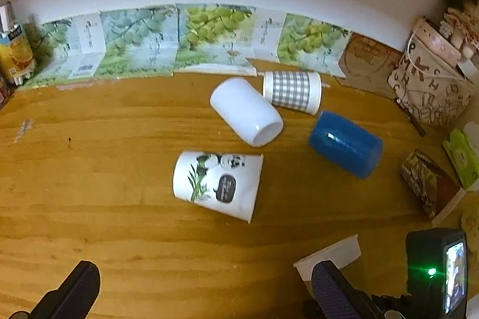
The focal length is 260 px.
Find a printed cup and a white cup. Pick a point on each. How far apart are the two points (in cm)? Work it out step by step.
Printed cup: at (222, 183), depth ≈ 24.1 cm
White cup: at (254, 119), depth ≈ 30.1 cm
Offset in the image plane ≈ 9.2 cm
Depth offset = 30.1 - 24.1 = 6.0 cm
Total distance = √(offset in the image plane² + depth offset²) = √(9.2² + 6.0²) = 11.0 cm
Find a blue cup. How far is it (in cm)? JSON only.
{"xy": [337, 138], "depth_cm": 29.7}
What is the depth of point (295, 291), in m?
0.246
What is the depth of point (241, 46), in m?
0.467
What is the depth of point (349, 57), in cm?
45.7
